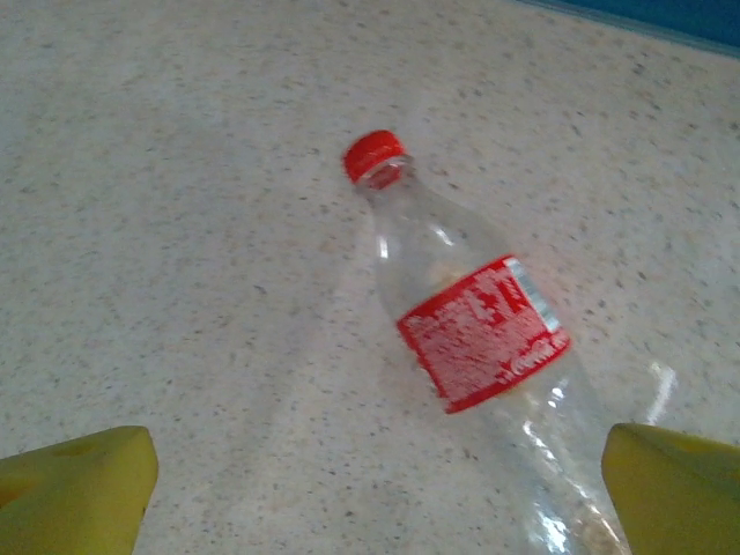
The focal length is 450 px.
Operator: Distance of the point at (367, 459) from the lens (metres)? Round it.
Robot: 0.24 metres.
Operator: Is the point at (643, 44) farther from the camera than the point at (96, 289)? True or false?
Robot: False.
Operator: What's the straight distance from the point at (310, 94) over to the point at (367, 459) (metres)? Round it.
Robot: 0.21 metres.
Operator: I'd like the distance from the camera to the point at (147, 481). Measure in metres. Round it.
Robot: 0.09 metres.
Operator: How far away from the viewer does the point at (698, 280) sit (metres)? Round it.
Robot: 0.21 metres.
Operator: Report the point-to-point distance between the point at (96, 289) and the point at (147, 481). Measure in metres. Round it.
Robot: 0.24 metres.
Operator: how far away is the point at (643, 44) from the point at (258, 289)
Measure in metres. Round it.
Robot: 0.24 metres.
